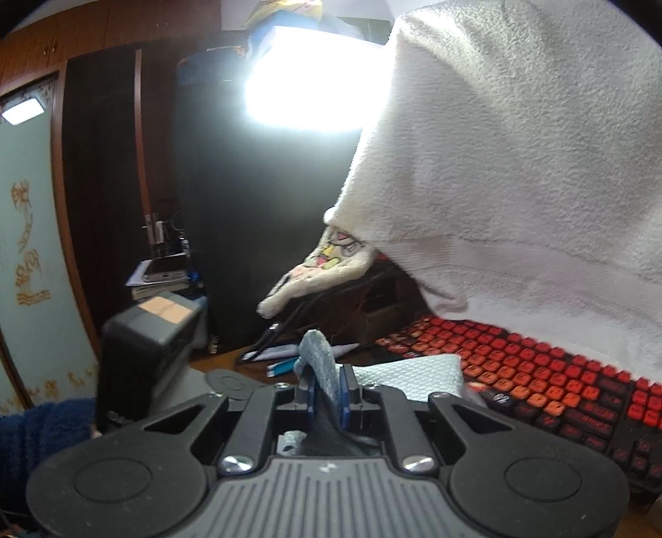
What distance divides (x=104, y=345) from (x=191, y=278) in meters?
0.293

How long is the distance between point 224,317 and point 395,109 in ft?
1.076

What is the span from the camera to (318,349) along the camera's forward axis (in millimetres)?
128

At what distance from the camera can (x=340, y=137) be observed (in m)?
0.407

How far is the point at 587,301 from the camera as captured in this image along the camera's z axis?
8.46 inches

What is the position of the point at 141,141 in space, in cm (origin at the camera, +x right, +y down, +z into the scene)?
(-84.1, -73.0, 106.7)

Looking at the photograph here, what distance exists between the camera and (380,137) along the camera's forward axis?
285 millimetres

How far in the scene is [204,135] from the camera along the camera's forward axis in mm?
334

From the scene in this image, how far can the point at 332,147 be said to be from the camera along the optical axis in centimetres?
40.7

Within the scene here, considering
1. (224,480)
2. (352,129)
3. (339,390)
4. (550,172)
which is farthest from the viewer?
(352,129)

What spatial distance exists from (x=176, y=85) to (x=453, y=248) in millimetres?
423

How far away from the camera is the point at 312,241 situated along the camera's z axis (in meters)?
0.432

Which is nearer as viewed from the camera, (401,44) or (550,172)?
(550,172)

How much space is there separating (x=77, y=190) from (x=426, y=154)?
1.529 meters

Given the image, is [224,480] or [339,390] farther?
[339,390]

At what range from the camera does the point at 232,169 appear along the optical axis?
36.2 centimetres

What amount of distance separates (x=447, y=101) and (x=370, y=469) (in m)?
0.319

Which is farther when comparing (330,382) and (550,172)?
(550,172)

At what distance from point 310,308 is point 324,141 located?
0.248m

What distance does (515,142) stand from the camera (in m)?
0.212

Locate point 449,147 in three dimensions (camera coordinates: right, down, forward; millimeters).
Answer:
(120, -152, 258)

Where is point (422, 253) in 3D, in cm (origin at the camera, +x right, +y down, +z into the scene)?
(10.1, -5.2, 31.4)

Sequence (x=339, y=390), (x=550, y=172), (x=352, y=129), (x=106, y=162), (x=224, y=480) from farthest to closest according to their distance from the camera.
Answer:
(x=106, y=162)
(x=352, y=129)
(x=550, y=172)
(x=339, y=390)
(x=224, y=480)
